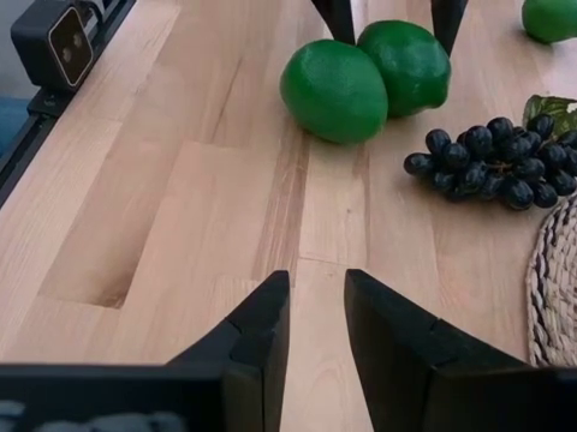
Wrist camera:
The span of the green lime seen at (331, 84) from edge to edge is 7.9 centimeters.
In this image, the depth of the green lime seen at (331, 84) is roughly 25.7 centimeters.
